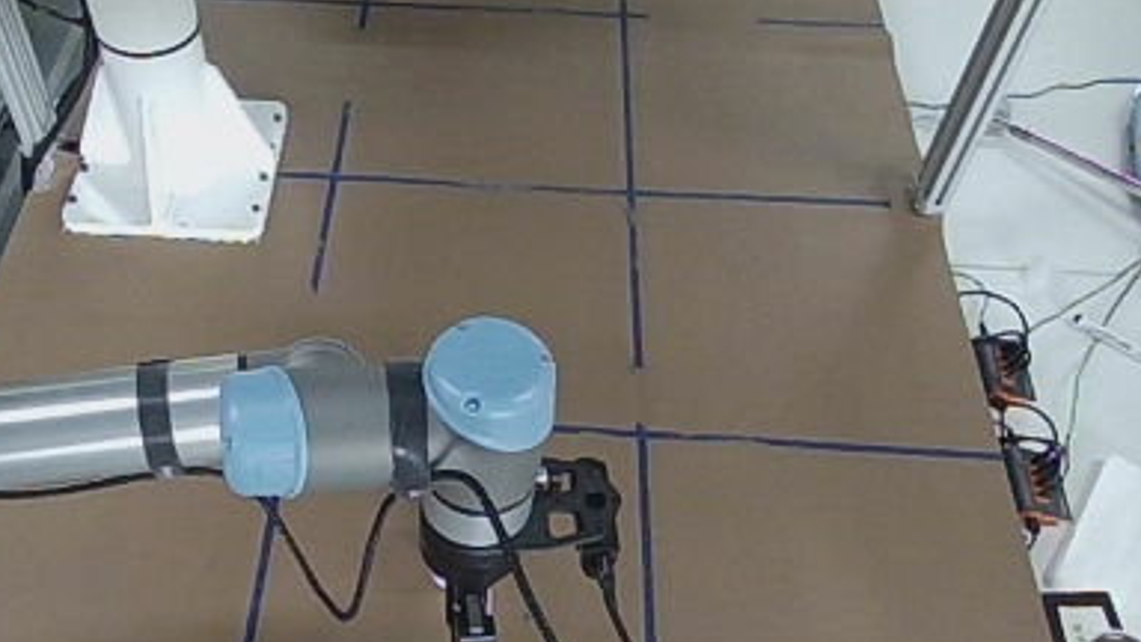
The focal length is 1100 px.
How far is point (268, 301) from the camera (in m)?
1.352
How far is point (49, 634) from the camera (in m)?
1.099
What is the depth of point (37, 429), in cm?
72.6
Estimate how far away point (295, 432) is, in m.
0.614
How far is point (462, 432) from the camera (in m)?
0.615
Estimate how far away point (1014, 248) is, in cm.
155.9
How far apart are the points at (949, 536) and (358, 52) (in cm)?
107.0
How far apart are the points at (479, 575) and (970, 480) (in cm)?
72.0
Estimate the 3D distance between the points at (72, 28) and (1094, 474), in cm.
134.4
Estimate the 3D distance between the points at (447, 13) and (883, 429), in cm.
93.9
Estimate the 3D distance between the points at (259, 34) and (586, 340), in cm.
75.9
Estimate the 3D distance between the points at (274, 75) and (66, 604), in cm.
87.8
